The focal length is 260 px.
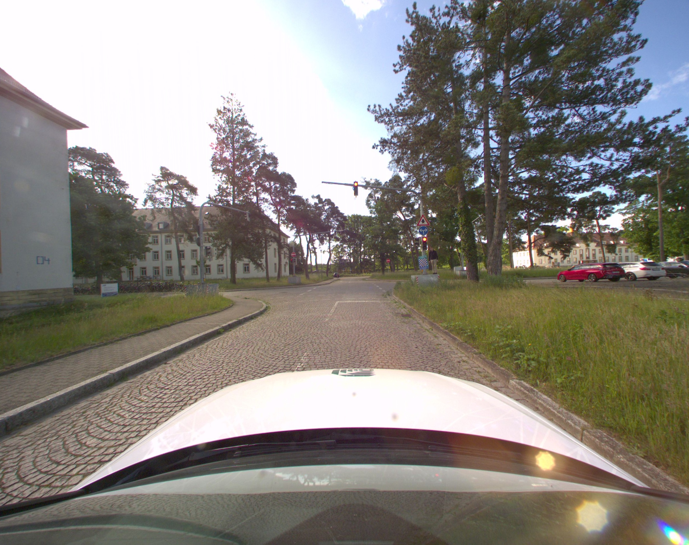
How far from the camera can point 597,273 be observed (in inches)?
743

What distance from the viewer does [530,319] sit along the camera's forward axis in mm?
4710

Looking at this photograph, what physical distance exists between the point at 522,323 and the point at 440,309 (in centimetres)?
372

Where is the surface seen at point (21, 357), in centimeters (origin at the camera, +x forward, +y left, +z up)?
(465, 591, -154)

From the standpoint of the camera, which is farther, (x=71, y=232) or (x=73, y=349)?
(x=71, y=232)

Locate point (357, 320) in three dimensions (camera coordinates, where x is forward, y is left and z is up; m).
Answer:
(7.90, -0.25, -1.50)

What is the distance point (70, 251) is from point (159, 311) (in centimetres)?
1473

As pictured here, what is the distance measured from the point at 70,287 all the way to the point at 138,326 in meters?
16.2

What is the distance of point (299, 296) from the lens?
58.0 feet

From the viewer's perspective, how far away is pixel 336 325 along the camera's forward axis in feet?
24.2

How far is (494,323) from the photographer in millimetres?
5279

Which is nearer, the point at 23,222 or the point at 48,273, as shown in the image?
the point at 23,222

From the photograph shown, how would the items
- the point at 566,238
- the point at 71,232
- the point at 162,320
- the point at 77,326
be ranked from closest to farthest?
1. the point at 77,326
2. the point at 162,320
3. the point at 71,232
4. the point at 566,238

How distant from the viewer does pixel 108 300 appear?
17741 mm

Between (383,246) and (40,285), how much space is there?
3890cm

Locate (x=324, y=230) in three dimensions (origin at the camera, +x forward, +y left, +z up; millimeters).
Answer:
(38808, 3710, 6050)

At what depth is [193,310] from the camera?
992cm

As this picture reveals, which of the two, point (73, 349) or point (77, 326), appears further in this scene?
point (77, 326)

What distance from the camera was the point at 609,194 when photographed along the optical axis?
14150 millimetres

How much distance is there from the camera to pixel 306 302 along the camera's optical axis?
1368 centimetres

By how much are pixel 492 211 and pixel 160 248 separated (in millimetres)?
65313

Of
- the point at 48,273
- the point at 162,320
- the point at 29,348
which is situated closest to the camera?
the point at 29,348

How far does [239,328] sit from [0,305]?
52.8 feet
